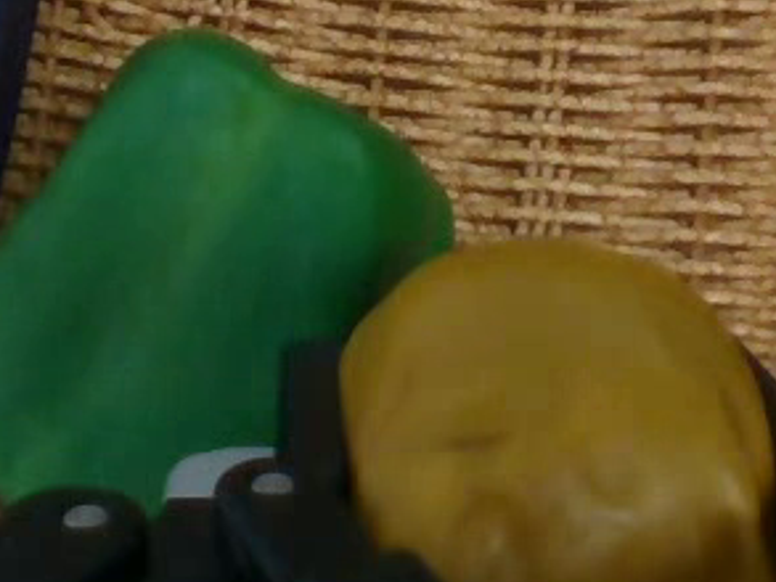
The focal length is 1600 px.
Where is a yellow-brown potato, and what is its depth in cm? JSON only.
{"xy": [560, 432], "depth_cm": 14.8}
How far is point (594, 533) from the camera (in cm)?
14.2
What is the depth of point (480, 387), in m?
0.156
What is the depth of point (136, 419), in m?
0.199
